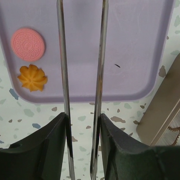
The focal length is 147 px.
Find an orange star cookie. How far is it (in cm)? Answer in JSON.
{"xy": [32, 77], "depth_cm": 21.3}
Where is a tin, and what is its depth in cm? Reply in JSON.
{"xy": [167, 108], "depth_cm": 21.8}
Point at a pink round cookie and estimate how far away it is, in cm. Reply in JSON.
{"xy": [27, 39], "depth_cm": 19.2}
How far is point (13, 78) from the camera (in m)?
0.22
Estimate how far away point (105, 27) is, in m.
0.19
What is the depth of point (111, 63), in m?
0.22
